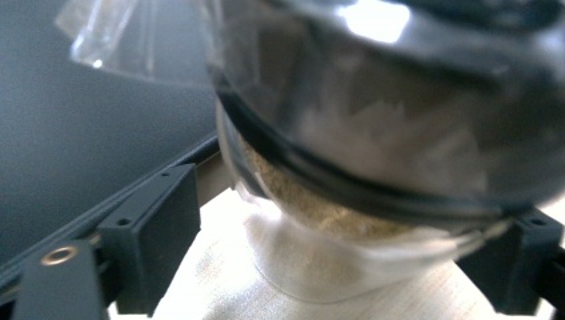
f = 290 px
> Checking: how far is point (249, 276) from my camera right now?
11.1cm.
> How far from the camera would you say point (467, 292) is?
11.1cm.
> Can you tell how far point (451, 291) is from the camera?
11.1cm.
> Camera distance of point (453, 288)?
11.2cm.
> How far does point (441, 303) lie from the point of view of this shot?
10.9cm.
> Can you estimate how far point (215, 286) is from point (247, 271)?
1.3cm.
